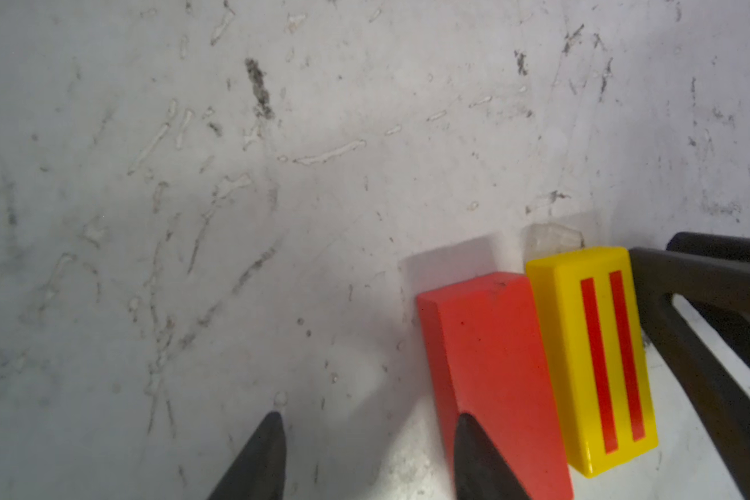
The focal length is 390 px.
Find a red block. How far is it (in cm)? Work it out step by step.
Pixel: (480, 325)
Edge pixels: (437, 410), (551, 387)
Span in the image = sqrt((551 - 437)^2 + (410 - 387)^2) = 116 px
True span ≈ 3.2 cm
Distance from the camera = focal length * true span / span in the image = 390 * 3.2 / 116 = 10.8 cm
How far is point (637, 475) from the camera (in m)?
0.132
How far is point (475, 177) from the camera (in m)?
0.120
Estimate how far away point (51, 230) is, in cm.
8.7
